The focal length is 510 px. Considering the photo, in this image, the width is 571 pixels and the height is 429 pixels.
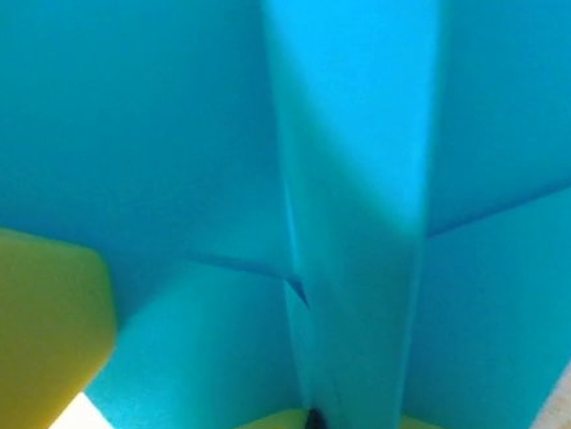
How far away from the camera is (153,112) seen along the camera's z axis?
0.277ft

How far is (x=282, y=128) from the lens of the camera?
8.5 centimetres

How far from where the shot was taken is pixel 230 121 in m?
0.085

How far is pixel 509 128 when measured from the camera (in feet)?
0.246

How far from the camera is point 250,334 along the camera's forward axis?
0.088 metres

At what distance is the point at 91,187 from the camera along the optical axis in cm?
8.5

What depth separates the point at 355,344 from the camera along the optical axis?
0.084 m

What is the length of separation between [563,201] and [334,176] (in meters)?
0.036

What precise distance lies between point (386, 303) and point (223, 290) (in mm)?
28

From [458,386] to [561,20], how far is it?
0.193ft

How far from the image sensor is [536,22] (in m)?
0.072

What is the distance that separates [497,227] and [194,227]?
4.9 cm

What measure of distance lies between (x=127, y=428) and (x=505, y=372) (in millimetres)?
68

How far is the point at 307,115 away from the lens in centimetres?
8.1

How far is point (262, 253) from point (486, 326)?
1.53 inches

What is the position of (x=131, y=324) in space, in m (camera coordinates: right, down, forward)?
(-0.026, 0.019, 0.089)

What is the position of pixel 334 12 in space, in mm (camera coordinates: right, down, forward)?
(7, -30, 77)

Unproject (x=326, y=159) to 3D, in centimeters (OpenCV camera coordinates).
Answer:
(0.7, -0.9, 8.2)
